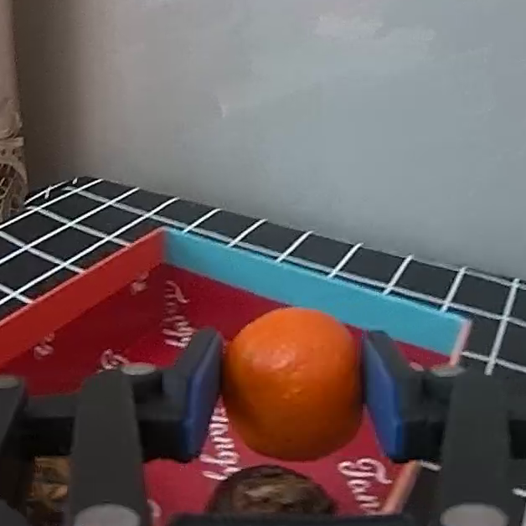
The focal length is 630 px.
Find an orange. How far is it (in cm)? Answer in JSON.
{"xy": [291, 365], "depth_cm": 11.3}
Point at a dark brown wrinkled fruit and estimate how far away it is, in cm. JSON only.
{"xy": [259, 490], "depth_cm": 20.8}
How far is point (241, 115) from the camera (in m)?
0.53
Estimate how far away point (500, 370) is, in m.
0.33
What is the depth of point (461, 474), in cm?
6.5
